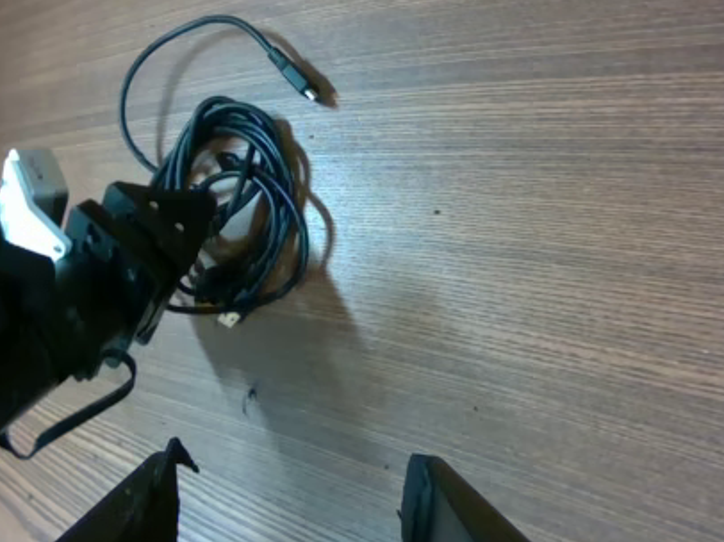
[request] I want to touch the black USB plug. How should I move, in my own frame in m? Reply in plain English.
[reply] Looks like 0.005m to the left, 0.028m up and 0.344m forward.
